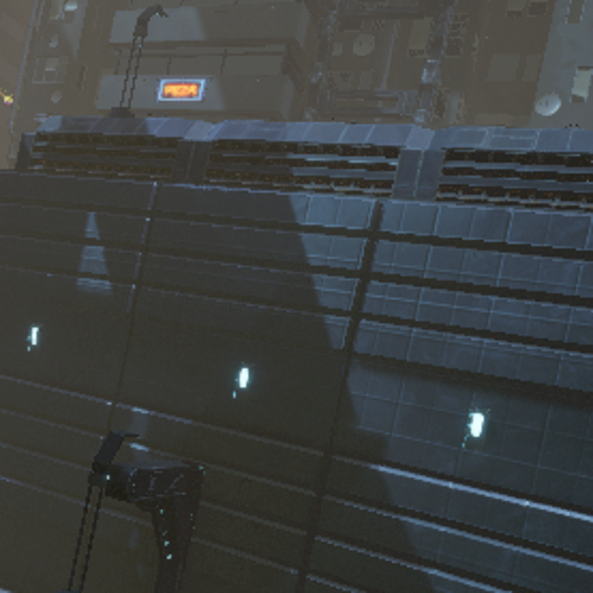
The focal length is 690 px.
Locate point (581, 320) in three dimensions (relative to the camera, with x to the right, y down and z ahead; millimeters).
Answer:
(5633, 605, 14832)

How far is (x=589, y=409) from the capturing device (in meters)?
14.6

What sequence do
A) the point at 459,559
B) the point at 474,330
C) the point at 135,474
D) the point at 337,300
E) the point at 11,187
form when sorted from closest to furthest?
1. the point at 135,474
2. the point at 459,559
3. the point at 474,330
4. the point at 337,300
5. the point at 11,187

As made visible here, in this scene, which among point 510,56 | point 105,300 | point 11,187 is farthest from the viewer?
point 510,56

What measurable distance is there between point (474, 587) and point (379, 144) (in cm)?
1032

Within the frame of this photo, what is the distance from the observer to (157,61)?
3168cm

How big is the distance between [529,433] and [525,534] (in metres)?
2.07

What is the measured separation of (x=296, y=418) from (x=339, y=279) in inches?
135

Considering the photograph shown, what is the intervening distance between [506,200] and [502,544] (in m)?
7.47

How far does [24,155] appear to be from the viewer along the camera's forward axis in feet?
68.0

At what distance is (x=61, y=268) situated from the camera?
62.3 ft

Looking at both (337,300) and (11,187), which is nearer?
(337,300)

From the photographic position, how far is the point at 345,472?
15.5m

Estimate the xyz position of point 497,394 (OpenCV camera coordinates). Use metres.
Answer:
(4.19, 2.20, 15.15)

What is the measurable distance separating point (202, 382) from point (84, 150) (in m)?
8.16

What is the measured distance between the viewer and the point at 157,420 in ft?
56.2

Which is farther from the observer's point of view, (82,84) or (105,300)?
(82,84)

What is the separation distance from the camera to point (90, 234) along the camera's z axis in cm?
1889

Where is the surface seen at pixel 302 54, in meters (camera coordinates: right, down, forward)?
(0.00, -9.81, 30.56)

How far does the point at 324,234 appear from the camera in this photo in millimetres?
16938

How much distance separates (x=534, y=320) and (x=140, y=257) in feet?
32.0

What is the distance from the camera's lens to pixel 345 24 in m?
32.4

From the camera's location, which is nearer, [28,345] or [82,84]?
[28,345]
